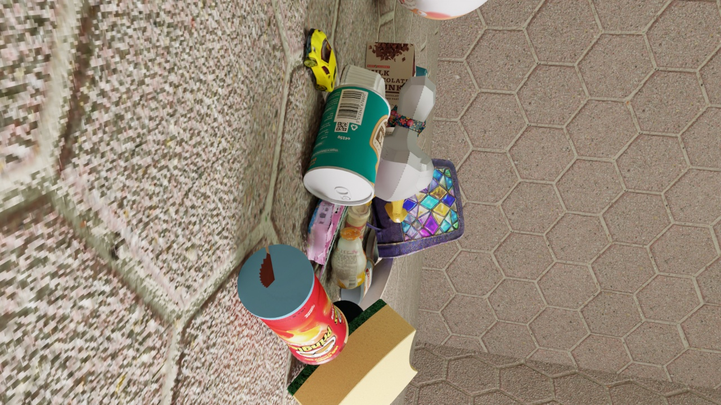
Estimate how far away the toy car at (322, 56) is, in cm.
69.8
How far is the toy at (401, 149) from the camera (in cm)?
94.2
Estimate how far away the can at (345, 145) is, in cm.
74.5
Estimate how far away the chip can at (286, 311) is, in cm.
62.3
